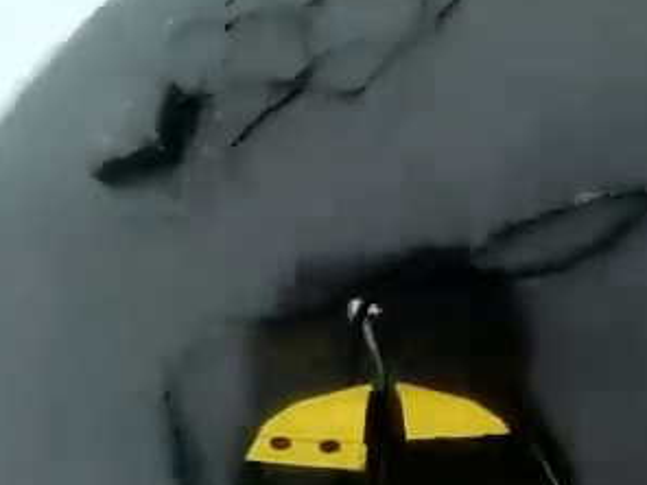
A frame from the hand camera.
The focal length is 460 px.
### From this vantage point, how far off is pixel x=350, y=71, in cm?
About 20.9 cm

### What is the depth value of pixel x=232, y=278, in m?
About 0.188 m

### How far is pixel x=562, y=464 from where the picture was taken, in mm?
About 108 mm

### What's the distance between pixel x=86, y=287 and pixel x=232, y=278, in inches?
About 4.1 in

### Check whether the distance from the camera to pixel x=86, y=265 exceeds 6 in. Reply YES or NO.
YES

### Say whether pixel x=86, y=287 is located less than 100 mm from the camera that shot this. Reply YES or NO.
NO

